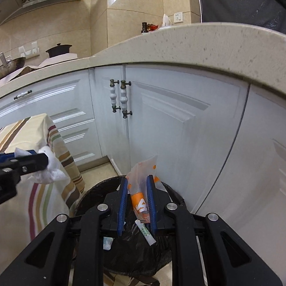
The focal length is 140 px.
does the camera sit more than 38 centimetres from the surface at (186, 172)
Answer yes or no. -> no
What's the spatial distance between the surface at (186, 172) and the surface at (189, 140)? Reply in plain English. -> Looks like 7.4 centimetres.
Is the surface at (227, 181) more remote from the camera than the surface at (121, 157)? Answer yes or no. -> no
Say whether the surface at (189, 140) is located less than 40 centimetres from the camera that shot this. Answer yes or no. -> yes
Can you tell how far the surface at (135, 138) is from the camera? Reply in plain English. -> I'd estimate 44.1 centimetres.
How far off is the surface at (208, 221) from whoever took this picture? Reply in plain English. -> Around 6.2 centimetres.
